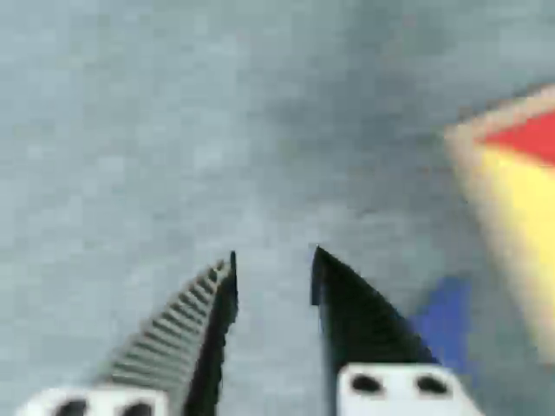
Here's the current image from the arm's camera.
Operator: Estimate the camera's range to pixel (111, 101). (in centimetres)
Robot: approx. 20.8 cm
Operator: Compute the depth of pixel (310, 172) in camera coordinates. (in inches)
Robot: approx. 7.8 in
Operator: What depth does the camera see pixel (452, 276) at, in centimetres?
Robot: approx. 19.6 cm
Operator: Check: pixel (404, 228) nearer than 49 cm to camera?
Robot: yes
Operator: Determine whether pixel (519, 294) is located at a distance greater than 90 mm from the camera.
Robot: yes
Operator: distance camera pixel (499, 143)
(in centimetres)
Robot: approx. 18.2 cm
